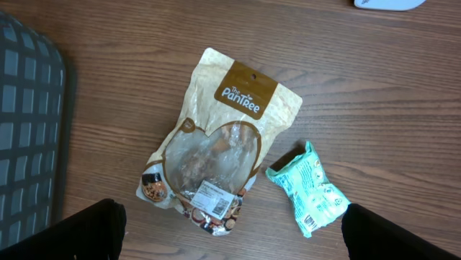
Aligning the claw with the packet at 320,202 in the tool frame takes 0.12 m to the right and 0.15 m down.
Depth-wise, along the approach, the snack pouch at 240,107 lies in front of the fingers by 0.22 m.
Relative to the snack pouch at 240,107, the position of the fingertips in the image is lower.
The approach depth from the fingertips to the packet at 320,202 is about 0.17 m.
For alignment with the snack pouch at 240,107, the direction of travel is right.
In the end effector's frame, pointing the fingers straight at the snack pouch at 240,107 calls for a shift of 0.01 m to the right and 0.04 m down.
